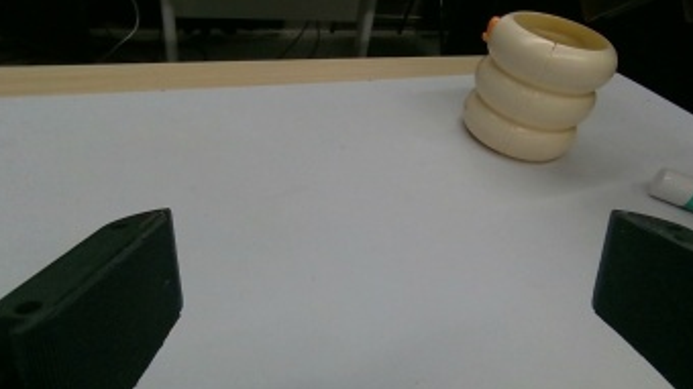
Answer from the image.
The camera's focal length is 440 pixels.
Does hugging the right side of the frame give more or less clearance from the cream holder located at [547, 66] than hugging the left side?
less
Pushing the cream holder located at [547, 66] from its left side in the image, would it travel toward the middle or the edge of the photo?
the edge
